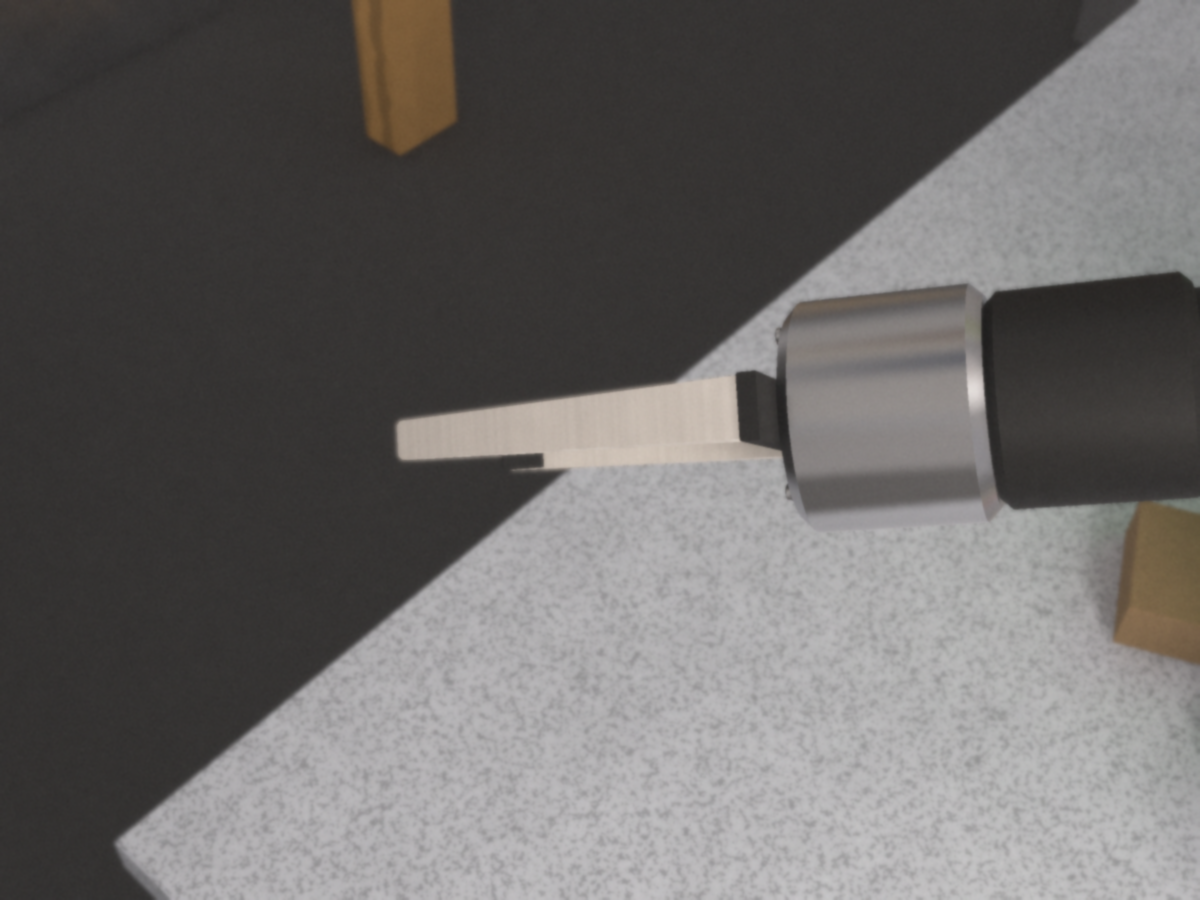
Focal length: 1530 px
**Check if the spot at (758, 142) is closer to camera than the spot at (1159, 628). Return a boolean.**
False

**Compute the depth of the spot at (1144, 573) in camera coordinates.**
Close to 32.4in.

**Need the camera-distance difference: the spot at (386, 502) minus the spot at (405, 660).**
Just about 39.6in.

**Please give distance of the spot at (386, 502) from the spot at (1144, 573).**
Around 44.8in.

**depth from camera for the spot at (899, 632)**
32.8in, roughly.

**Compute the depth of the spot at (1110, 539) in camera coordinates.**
About 34.6in.

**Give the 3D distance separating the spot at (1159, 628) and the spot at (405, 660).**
Roughly 15.8in in a straight line.

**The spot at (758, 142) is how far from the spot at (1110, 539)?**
About 60.0in.

